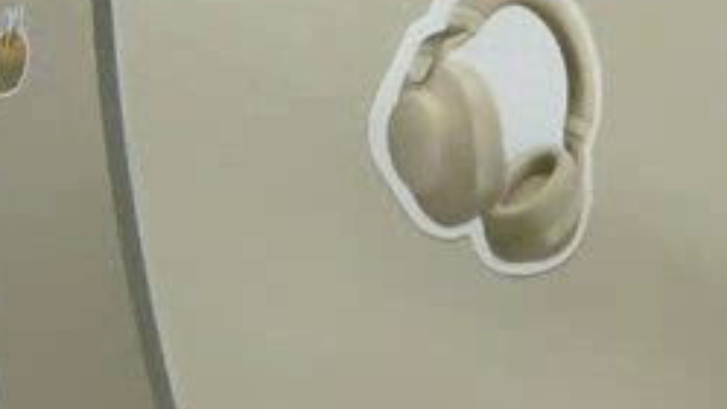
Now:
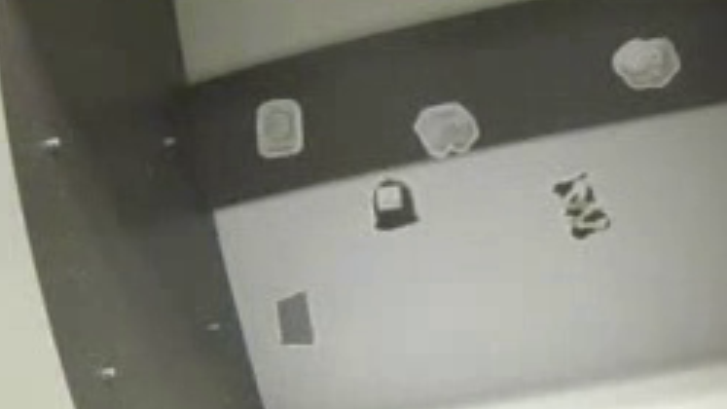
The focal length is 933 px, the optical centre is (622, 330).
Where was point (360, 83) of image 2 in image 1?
hidden
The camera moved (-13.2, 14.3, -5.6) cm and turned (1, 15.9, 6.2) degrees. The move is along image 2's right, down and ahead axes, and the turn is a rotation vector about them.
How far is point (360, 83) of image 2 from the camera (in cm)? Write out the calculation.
In image 1: hidden, so can't triangulate
Depth by eye ≈ 67.6 cm
